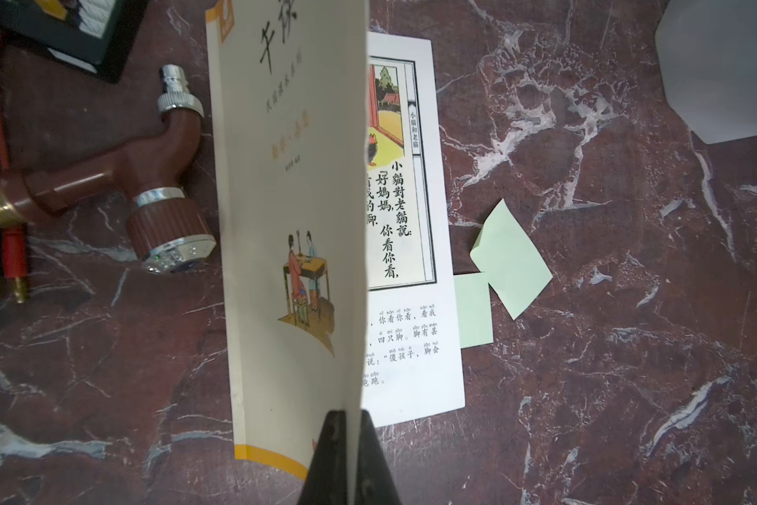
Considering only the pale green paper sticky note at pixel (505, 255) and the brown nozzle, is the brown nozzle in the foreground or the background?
The foreground.

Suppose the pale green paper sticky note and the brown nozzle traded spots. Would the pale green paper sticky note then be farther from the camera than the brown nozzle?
No.

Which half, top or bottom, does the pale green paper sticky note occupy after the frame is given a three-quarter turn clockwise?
Top.

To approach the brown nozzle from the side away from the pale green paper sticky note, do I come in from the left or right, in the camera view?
Left.

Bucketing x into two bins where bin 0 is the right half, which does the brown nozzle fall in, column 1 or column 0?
Column 1.

